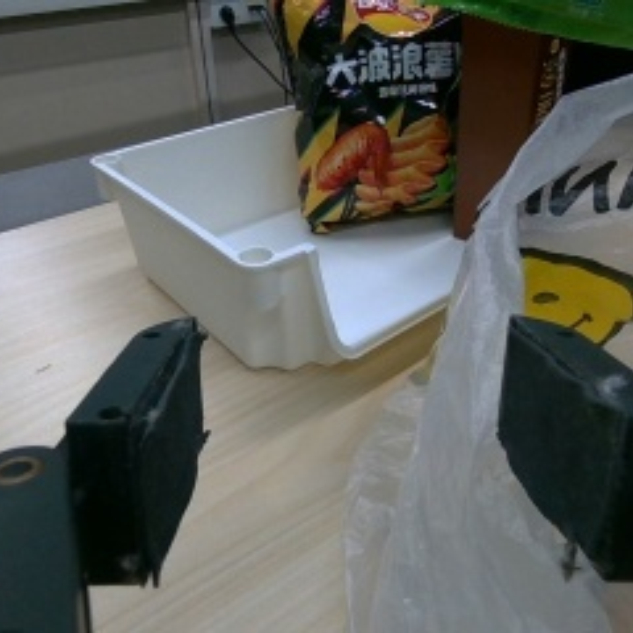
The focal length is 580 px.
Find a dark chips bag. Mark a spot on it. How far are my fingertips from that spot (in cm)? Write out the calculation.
Where the fingertips would meet: at (357, 354), depth ≈ 11.4 cm
Dark chips bag: at (373, 46), depth ≈ 37.3 cm
Forward = object depth − fingertip depth = 37.3 − 11.4 = 25.9 cm
Right of the fingertips ≈ 3.2 cm
Down from the fingertips ≈ -18.4 cm
Distance = √(forward² + right² + down²) = √(25.9² + 3.2² + (-18.4)²) = 31.9 cm
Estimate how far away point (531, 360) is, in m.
0.090
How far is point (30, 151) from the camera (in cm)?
142.7
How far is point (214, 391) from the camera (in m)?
0.302
